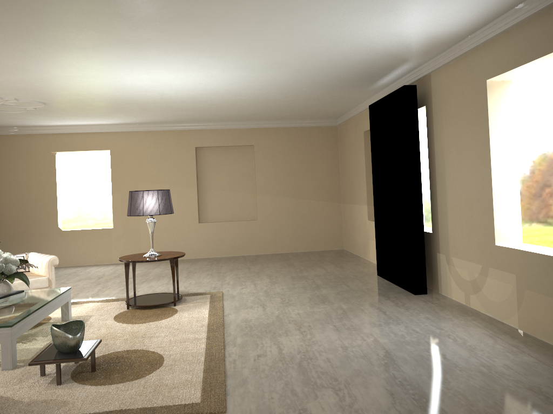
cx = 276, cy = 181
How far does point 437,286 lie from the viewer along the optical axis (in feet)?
16.2

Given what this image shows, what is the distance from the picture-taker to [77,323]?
3195 mm

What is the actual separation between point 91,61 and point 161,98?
5.95 feet

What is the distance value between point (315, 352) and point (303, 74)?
2995mm

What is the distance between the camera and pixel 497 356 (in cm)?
307

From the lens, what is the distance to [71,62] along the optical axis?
4.31 metres

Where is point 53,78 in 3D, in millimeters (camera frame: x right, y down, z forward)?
(-2268, -1048, 4856)

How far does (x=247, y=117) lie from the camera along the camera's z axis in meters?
8.05

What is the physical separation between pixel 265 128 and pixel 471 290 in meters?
5.05

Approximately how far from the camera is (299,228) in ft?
28.0

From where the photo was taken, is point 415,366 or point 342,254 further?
point 342,254

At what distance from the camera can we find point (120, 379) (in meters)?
2.93

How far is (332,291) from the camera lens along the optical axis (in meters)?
5.20

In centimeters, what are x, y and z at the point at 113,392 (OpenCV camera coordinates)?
(-94, 122, 276)

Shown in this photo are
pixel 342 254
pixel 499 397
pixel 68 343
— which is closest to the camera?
pixel 499 397

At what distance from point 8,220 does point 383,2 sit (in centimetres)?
727

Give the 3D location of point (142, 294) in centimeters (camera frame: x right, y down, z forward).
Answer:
(-154, 130, 549)

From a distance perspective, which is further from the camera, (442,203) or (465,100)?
(442,203)

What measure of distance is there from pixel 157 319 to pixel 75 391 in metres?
1.55

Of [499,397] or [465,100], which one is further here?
[465,100]

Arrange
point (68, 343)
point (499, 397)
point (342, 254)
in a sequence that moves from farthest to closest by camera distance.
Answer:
point (342, 254) > point (68, 343) > point (499, 397)

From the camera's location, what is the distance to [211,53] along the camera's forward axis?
4215 mm

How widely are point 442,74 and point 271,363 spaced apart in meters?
3.15
